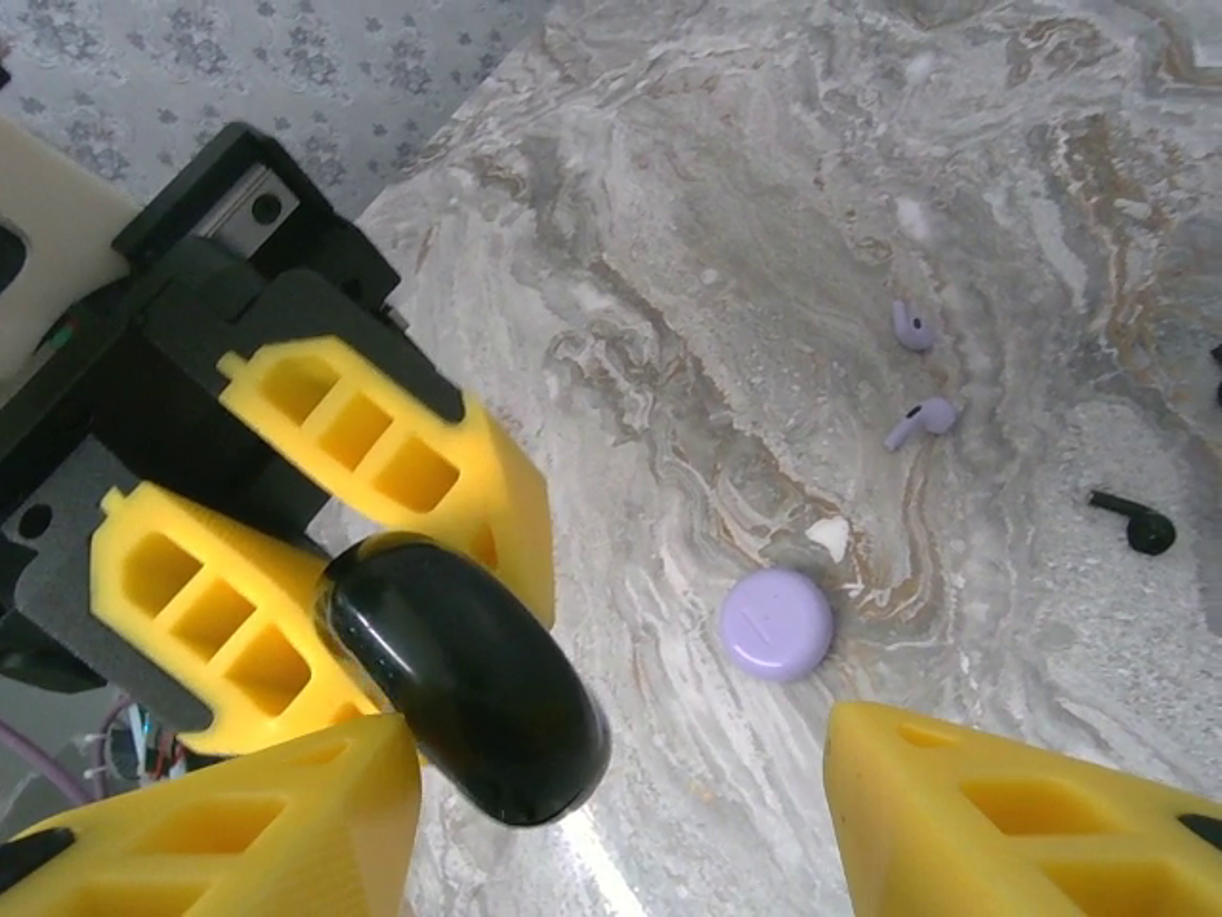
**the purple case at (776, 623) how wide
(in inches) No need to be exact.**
About 2 in.

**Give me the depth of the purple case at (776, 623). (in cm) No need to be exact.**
About 32 cm.

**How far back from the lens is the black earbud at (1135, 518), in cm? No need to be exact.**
About 28 cm.

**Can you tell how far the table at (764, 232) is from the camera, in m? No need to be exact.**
About 0.44 m.

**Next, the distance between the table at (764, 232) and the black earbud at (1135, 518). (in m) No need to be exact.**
About 0.25 m.

